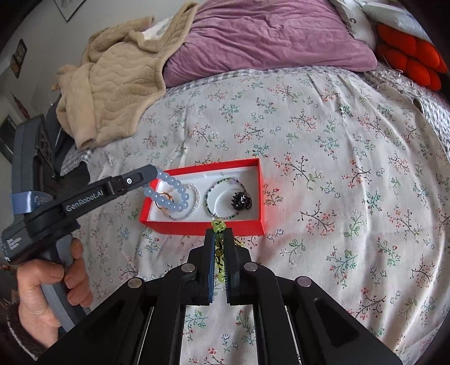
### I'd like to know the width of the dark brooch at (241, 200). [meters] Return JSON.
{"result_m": 0.026}

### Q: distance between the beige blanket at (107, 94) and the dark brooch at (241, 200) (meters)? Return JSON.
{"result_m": 0.805}

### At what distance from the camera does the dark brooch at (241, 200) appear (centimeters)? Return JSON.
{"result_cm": 21.8}

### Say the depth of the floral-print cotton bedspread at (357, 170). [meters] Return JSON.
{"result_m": 0.214}

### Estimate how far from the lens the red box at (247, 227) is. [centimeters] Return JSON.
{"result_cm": 20.8}

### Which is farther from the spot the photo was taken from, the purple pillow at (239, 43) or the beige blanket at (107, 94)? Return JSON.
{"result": "beige blanket"}

